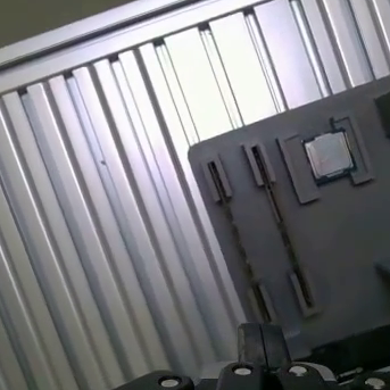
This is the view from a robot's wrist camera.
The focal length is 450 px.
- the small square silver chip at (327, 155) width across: 3 centimetres.
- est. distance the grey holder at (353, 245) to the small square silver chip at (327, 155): 8 centimetres.
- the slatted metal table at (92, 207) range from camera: 37 centimetres.
